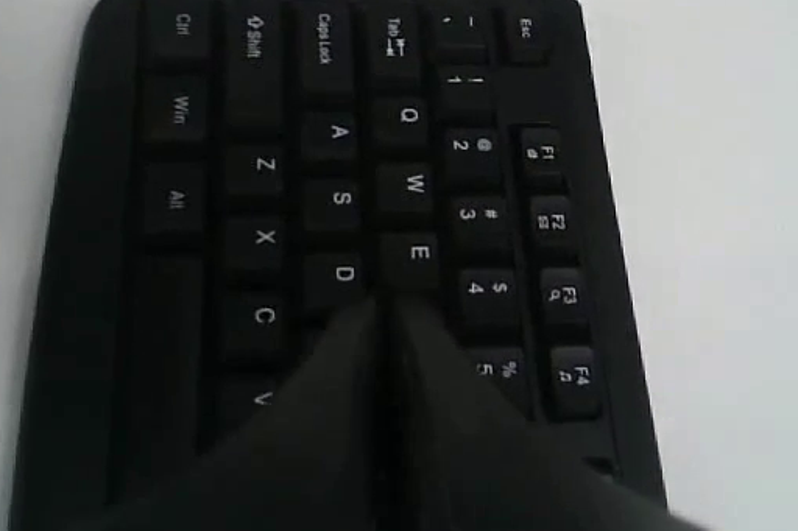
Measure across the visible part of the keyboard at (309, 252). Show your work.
Real span ≈ 14.4 cm
Endpoints: (40, 285), (614, 215)
Span in pixels = √((614 - 40)² + (285 - 215)²) = 578 px
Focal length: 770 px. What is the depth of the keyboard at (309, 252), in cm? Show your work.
Depth = focal length × real span / span in pixels = 770 × 14.4 / 578 = 19.2 cm
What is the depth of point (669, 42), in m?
0.250
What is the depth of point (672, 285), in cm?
22.0
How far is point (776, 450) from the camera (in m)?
0.207
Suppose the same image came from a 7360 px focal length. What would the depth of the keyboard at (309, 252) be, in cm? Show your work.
Depth = focal length × real span / span in pixels = 7360 × 14.4 / 578 = 183.4 cm
